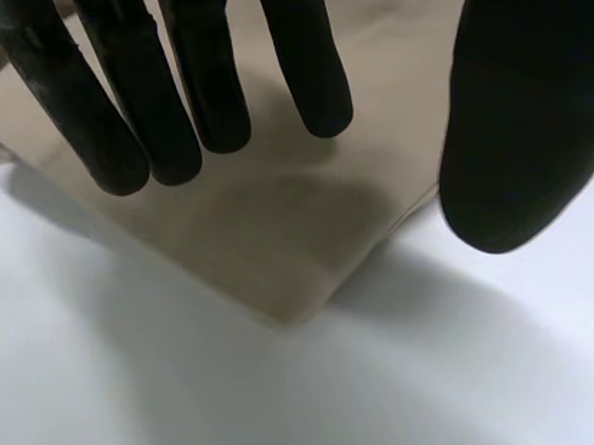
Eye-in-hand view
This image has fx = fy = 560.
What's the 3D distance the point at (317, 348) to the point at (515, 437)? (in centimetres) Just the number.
5.6
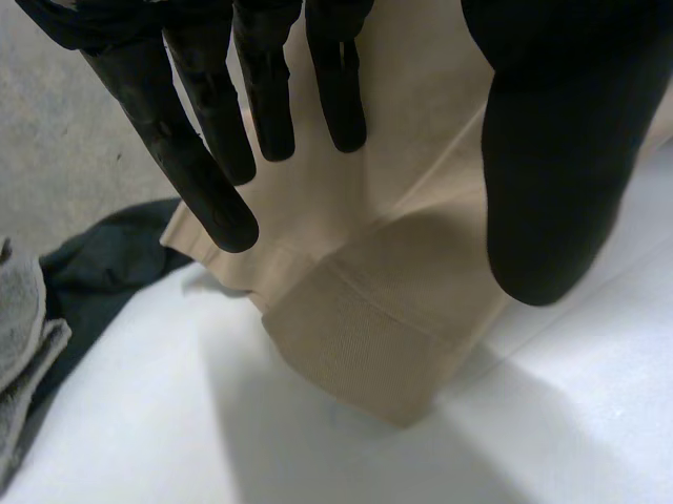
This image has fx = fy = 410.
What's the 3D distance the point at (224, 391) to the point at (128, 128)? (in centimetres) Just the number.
48.9
